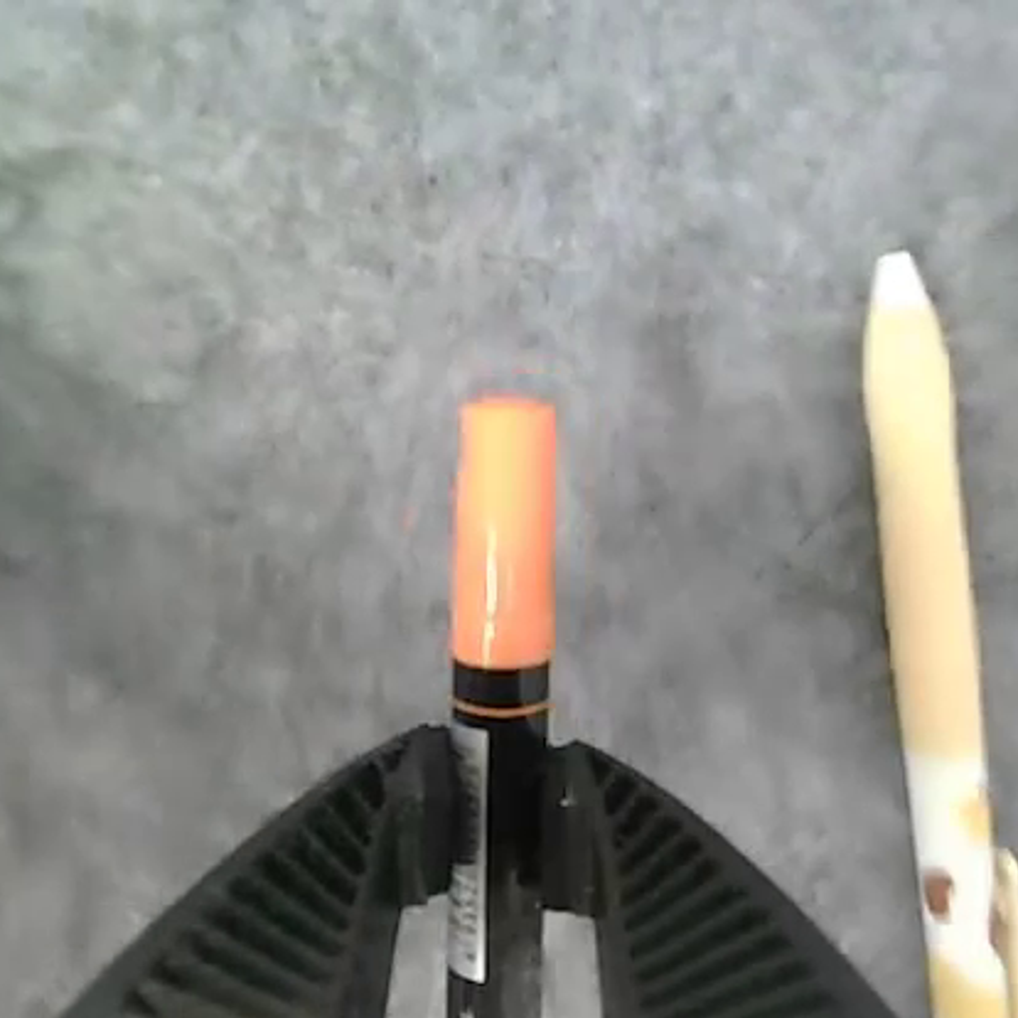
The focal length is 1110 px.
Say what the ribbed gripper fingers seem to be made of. Black plastic or rubber
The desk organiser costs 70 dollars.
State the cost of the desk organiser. 70 dollars
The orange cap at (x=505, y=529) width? About 1.1 cm, judging by the image.
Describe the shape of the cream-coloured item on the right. It is long and thin, narrowing to a blunt tip at the top.
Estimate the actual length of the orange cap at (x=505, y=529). That's around 2.9 cm.
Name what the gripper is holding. A black marker or pen with an orange end
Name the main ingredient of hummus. Chickpeas
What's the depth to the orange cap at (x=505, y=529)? Roughly 11.5 cm.
